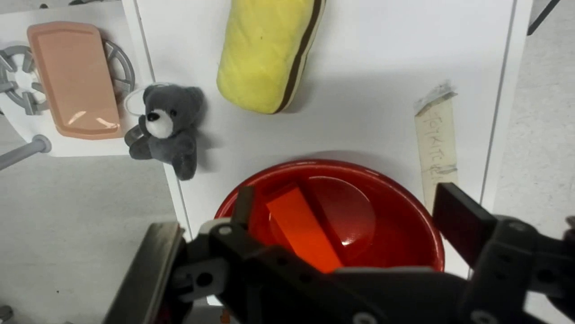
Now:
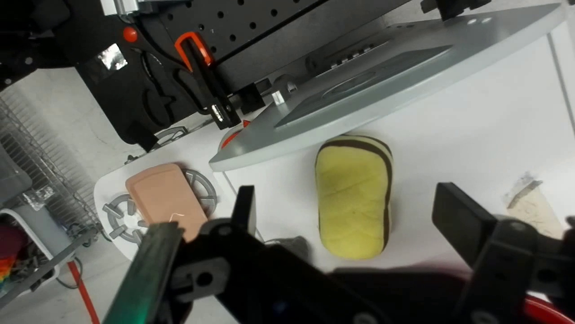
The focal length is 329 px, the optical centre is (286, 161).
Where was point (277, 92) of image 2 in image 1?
out of view
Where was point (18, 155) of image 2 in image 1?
out of view
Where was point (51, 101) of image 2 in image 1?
out of view
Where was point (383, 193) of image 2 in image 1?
[301, 31]
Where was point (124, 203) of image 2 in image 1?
[20, 56]
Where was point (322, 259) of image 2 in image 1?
[216, 123]
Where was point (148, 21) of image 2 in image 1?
out of view
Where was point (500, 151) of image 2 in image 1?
[431, 48]
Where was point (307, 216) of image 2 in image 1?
[213, 65]
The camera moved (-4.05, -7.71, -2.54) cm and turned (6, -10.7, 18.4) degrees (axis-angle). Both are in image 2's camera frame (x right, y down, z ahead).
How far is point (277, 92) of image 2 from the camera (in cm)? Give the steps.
Match in image 1: out of view, so can't triangulate
Depth by eye ≈ 40.7 cm
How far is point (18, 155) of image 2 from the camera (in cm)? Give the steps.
Match in image 1: out of view, so can't triangulate
Depth by eye ≈ 121.6 cm
